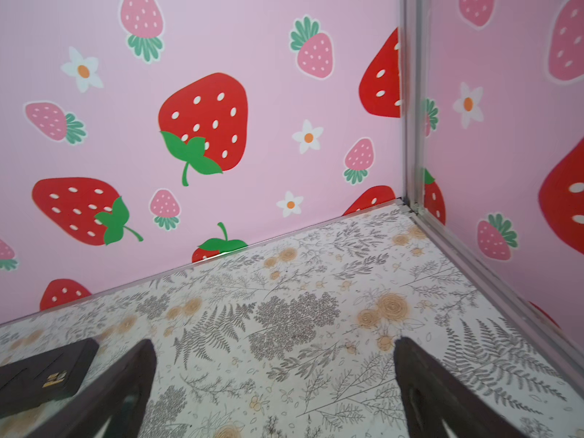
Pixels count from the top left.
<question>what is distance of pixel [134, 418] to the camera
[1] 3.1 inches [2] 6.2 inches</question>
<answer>1</answer>
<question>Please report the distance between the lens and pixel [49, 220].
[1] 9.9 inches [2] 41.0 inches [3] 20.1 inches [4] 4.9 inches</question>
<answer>3</answer>
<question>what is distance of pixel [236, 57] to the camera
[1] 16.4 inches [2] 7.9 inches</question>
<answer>1</answer>
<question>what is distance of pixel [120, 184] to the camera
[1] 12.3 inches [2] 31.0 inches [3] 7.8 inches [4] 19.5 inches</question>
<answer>4</answer>
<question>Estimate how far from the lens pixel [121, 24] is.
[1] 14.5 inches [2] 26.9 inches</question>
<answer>1</answer>
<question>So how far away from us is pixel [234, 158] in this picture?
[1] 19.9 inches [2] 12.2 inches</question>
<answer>1</answer>
